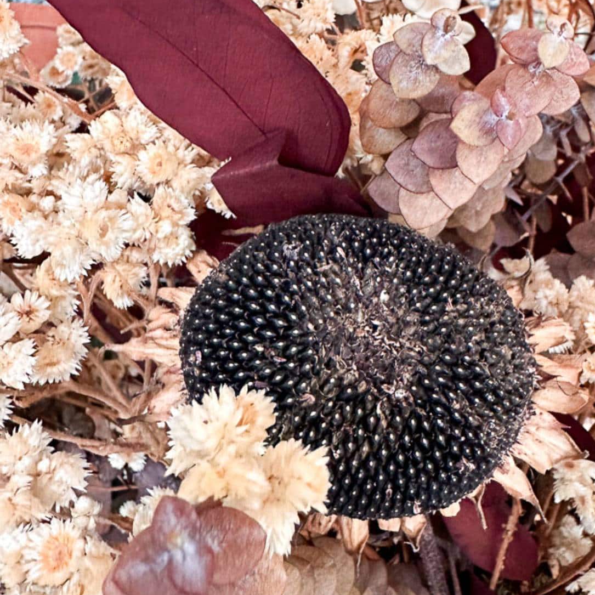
1. Guess how far the reddish dried leaf at pixel x=492, y=539 is from the lens. (Unit: m)
Approximately 0.378 meters.
2. How far from the camera would you say the dried seed pod at pixel x=367, y=355 is, in m?
0.300 meters from the camera.
3. At what distance from the camera does the burgundy leaf at pixel x=279, y=188 appear, in m?
Roughly 0.333 meters from the viewpoint.
4. Is it the case that the dried sunflower stem at pixel x=440, y=587 lies farther from the camera than the surface at x=329, y=271?
yes
5. depth of the surface at x=326, y=284
(Unit: m)
Roughly 0.307 meters from the viewpoint.
